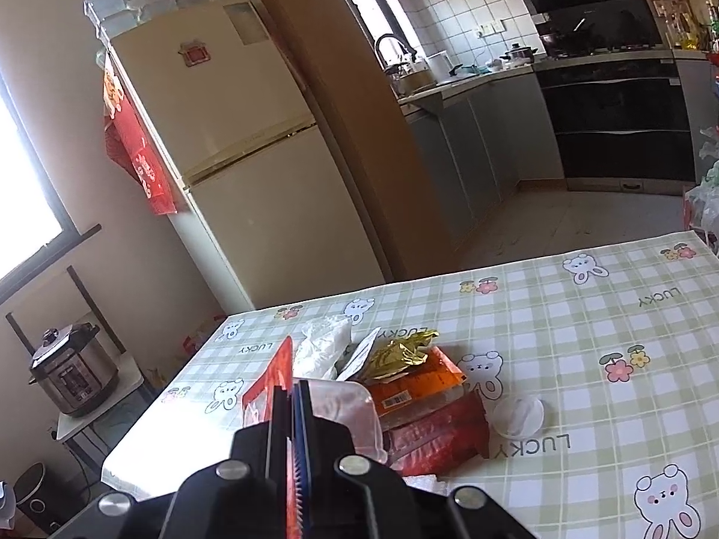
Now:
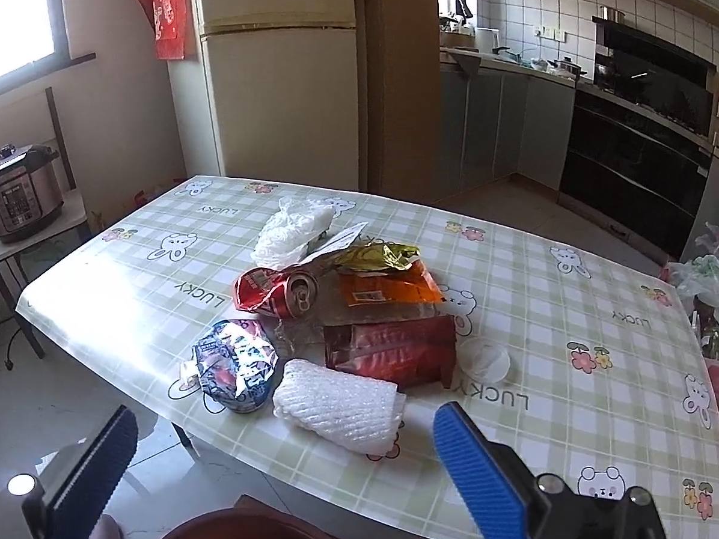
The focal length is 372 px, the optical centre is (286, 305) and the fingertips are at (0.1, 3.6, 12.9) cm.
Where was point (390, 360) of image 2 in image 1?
[427, 454]
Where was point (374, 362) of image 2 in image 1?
[413, 460]
